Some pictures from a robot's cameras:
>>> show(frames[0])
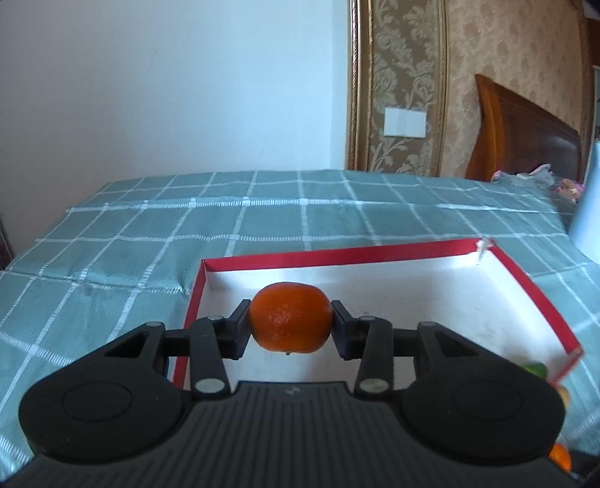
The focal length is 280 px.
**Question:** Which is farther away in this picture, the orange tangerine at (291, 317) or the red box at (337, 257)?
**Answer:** red box

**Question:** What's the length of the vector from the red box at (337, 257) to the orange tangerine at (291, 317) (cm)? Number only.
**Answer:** 15.2

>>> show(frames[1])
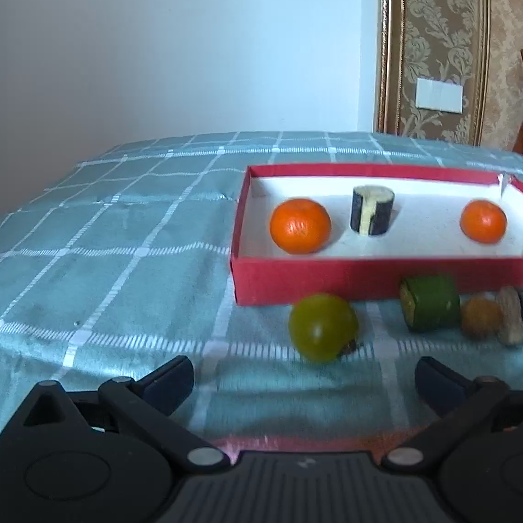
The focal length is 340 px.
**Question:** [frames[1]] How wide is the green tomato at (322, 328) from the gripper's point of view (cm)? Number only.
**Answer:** 3.3

